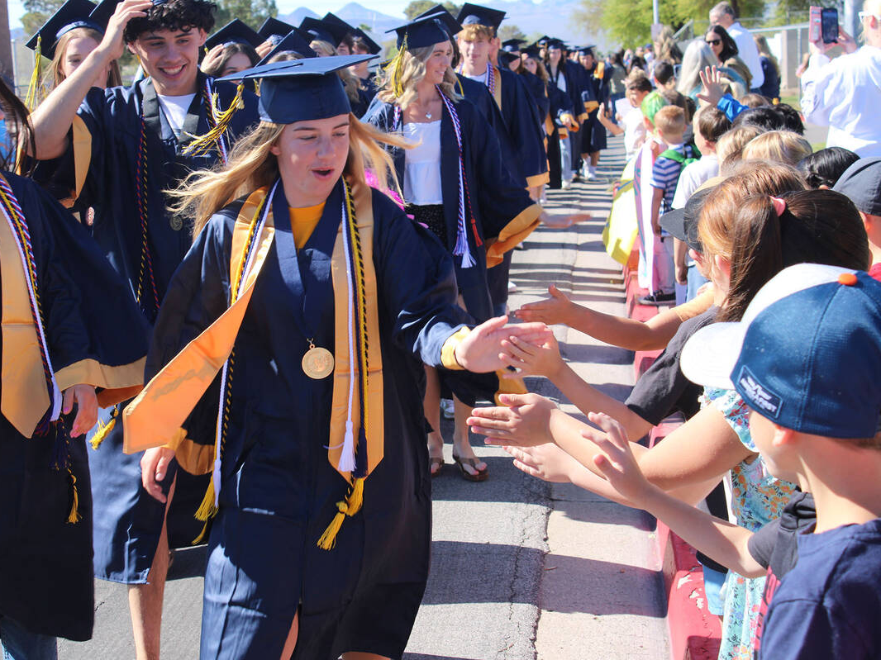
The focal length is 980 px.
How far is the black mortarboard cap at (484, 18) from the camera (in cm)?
730.9
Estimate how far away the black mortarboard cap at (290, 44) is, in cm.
421.5
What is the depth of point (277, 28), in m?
6.984
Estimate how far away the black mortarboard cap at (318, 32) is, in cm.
835.9
